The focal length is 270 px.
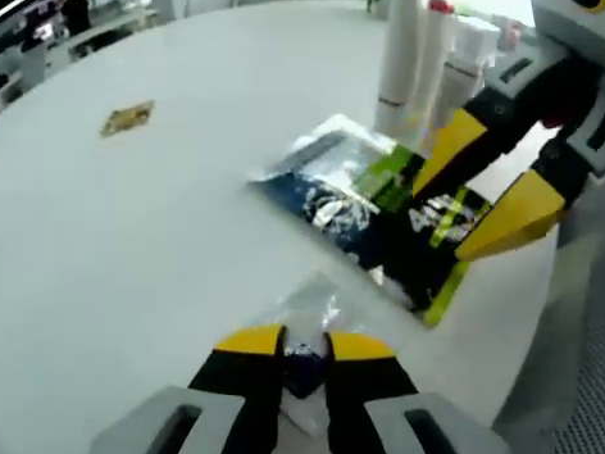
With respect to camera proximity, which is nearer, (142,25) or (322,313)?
(322,313)

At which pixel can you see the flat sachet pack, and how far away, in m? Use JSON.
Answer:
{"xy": [373, 210], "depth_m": 0.174}

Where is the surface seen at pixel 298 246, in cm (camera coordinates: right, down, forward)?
(-0.3, 1.2, 16.1)

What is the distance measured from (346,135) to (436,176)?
0.129m

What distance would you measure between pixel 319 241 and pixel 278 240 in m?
0.025

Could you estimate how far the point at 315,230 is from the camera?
16.7 centimetres

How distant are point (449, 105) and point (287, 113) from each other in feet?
0.499

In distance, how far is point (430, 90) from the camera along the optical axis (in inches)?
8.25

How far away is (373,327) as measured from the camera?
0.433 feet

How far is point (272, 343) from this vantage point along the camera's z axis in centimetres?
8.7

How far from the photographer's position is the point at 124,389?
103 millimetres

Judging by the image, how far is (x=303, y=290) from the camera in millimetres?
145

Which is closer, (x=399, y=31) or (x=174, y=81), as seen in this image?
(x=399, y=31)

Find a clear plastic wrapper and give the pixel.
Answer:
[309,303]

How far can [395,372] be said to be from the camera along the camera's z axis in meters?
0.077

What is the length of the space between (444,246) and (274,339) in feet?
0.407

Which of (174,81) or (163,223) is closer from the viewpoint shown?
(163,223)

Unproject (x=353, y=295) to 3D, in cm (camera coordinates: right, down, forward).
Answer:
(2.7, 3.7, 14.3)

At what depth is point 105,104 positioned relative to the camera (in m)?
0.291
